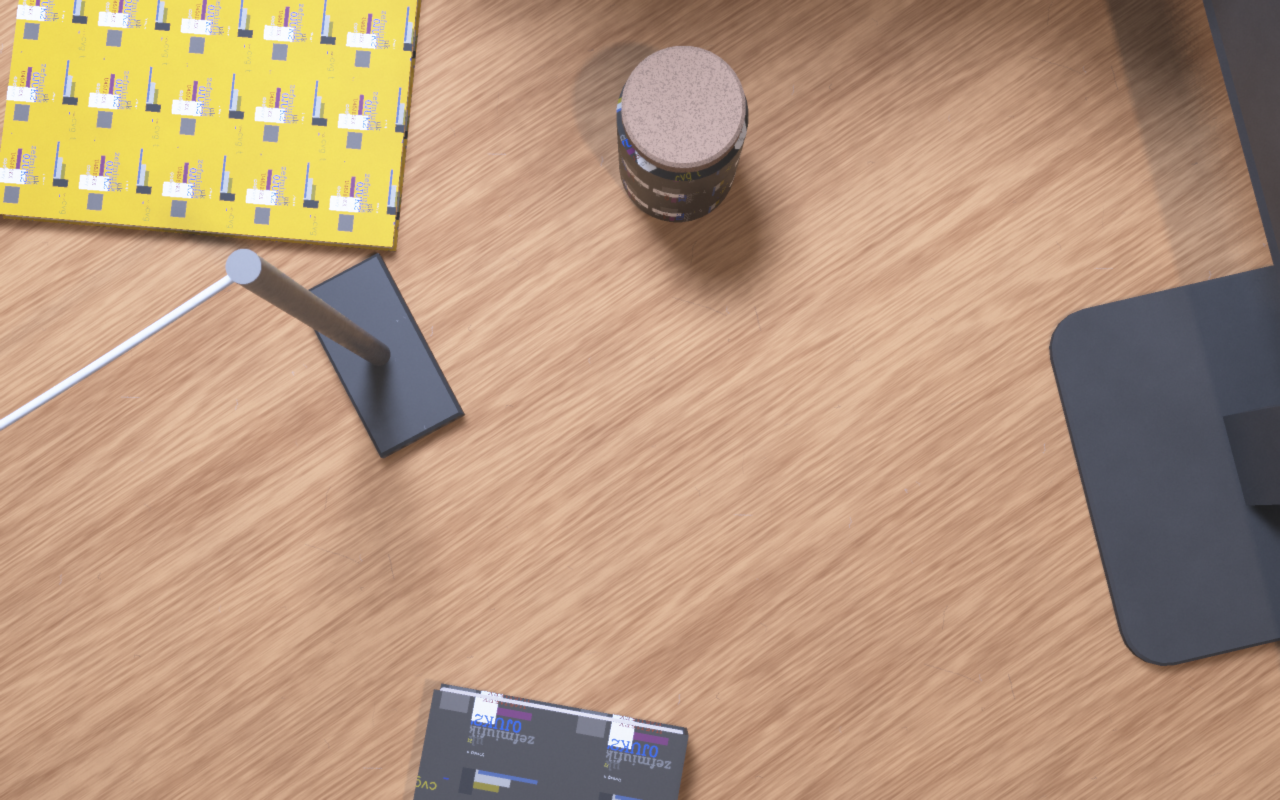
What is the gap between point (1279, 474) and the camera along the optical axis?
2.767 feet

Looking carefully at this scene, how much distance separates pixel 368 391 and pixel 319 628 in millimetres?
146

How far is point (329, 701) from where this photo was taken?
900 millimetres

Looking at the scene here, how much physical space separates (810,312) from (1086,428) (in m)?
0.18

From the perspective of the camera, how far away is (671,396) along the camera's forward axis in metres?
0.92

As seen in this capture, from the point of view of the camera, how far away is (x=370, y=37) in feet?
3.01

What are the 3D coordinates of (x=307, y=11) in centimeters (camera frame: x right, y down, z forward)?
(-20.4, -23.8, 91.9)

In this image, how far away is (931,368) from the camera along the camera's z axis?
91.6 cm

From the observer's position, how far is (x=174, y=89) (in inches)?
36.01

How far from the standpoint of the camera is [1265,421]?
0.85 meters

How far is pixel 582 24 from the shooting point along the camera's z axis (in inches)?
36.77

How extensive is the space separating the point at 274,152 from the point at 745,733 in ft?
1.48

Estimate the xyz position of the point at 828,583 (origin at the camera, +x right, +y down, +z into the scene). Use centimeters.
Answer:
(11.4, 11.1, 90.6)

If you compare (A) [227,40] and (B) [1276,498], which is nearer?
(B) [1276,498]

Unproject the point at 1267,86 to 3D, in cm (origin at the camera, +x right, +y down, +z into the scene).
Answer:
(30.7, -15.3, 73.3)

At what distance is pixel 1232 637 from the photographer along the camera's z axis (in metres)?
0.89

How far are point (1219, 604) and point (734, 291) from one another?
34.5cm

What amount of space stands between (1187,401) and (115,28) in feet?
2.27

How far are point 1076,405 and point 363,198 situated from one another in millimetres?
449
